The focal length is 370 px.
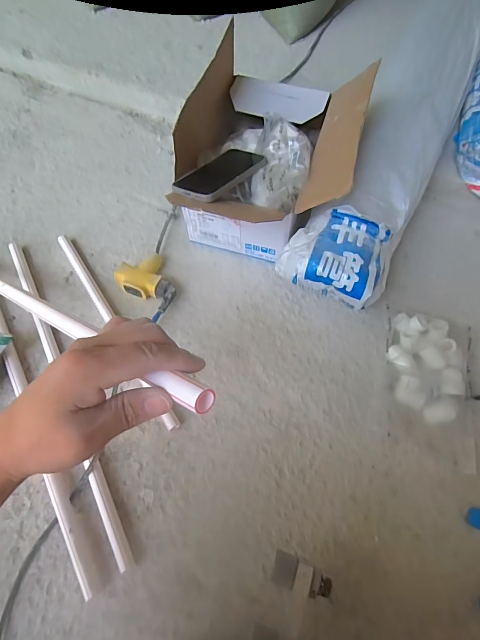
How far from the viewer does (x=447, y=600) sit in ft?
1.544

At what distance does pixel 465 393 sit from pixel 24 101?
116.7cm

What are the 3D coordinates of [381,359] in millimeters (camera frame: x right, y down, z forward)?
(237, 66, 617)

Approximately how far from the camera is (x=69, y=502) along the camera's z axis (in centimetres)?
53.0

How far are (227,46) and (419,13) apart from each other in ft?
2.059

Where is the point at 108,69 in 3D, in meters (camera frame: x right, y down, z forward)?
(-0.328, -0.628, 0.924)

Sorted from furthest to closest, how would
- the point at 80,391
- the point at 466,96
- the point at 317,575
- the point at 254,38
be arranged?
the point at 254,38, the point at 466,96, the point at 317,575, the point at 80,391

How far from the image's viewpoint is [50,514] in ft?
1.743

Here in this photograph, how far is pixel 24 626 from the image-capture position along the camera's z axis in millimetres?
473

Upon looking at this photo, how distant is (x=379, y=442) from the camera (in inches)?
21.90

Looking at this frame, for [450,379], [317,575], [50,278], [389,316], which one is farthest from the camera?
[50,278]

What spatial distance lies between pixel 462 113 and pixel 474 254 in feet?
1.050

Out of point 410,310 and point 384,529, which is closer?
point 384,529

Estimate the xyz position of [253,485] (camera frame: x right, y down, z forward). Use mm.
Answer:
(20, 241, 538)

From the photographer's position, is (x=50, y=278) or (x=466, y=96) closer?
(x=50, y=278)

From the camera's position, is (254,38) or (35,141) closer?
(35,141)

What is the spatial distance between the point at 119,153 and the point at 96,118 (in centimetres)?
14.5

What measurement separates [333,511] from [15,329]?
2.011 feet

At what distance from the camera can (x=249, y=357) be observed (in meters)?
0.628

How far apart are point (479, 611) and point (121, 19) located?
1.474 meters

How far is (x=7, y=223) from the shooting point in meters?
0.767

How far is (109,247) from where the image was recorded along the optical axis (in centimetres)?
74.2

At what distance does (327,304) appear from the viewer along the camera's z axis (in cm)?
67.2
